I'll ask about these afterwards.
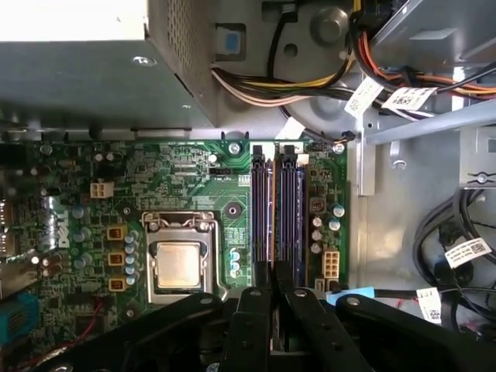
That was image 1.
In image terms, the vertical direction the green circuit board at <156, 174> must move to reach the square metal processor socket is down.
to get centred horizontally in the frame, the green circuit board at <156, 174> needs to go right.
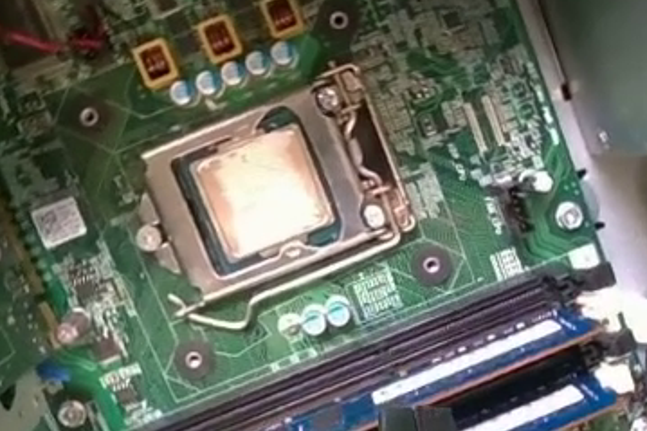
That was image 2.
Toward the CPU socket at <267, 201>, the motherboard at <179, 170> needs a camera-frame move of 1 inch right, 0 inches down and 0 inches forward.
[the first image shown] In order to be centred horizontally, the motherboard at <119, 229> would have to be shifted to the right.
